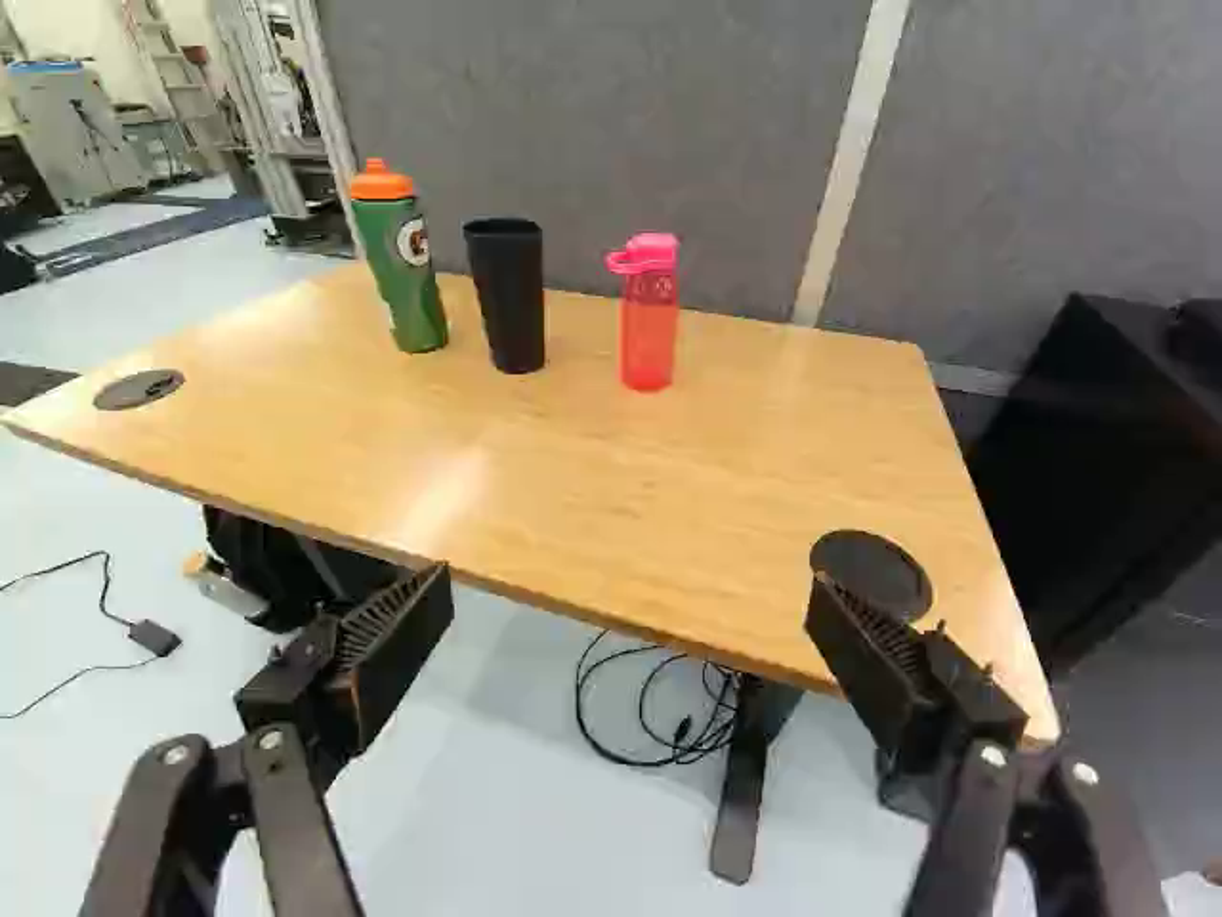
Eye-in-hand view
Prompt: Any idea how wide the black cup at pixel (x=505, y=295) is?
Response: Approx. 7.6 centimetres.

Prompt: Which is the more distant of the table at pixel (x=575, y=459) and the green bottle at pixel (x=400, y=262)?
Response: The green bottle.

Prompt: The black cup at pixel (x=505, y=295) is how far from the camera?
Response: Approx. 53.3 centimetres.

